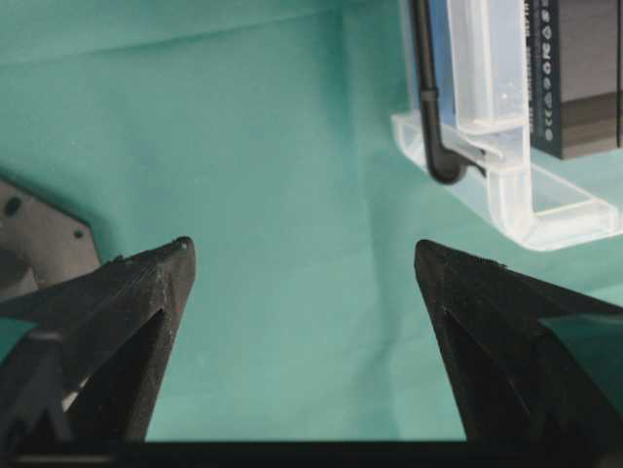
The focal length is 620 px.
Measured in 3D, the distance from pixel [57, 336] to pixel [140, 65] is 11 in.
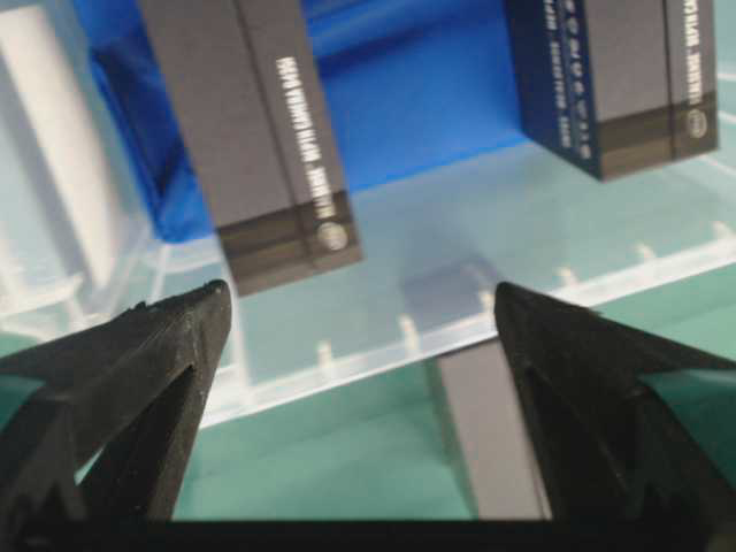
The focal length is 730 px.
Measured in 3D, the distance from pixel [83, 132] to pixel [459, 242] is 6 in.
